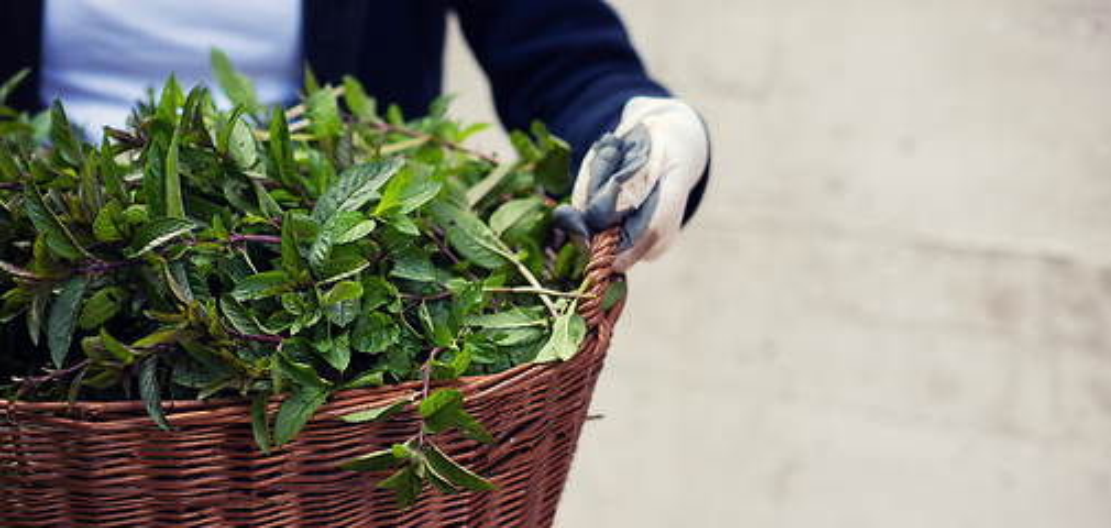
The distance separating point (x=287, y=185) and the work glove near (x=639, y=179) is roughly 24 centimetres.
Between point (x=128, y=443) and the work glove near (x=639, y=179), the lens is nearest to point (x=128, y=443).
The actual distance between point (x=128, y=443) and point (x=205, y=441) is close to 4 centimetres.
